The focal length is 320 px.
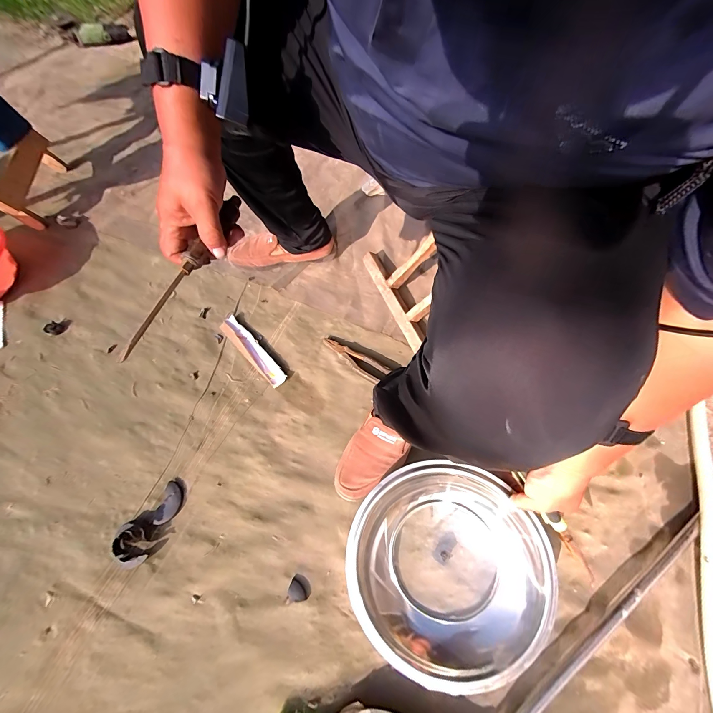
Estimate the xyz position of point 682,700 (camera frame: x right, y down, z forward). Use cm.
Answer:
(43.6, 46.0, 42.7)

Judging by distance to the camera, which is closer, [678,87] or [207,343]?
[678,87]

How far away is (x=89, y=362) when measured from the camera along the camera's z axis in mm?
645

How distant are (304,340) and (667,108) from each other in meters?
0.617

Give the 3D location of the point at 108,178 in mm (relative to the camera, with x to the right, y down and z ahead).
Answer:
(-707, -507, 909)

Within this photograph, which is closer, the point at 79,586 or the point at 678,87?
the point at 678,87

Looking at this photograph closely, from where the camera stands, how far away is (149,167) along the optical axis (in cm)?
94.0

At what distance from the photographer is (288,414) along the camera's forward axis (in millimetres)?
617

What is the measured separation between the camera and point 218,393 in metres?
0.636

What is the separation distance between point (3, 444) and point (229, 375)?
39.0cm

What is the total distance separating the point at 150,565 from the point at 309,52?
728mm

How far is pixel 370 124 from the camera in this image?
27.3 cm

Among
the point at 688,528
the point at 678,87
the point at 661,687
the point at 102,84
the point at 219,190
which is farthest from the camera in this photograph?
the point at 102,84

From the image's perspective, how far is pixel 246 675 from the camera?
43.6 centimetres

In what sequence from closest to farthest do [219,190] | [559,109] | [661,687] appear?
[559,109], [219,190], [661,687]

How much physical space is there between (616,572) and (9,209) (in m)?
1.401

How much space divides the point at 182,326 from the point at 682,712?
1011 mm

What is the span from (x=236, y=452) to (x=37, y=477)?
326 millimetres

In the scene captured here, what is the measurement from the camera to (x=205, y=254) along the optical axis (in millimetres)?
367

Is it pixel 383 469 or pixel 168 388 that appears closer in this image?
pixel 383 469

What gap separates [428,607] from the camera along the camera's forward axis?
481 millimetres

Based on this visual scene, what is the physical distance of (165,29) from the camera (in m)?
0.283

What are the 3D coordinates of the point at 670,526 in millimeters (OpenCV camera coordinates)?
(519, 281, 528)
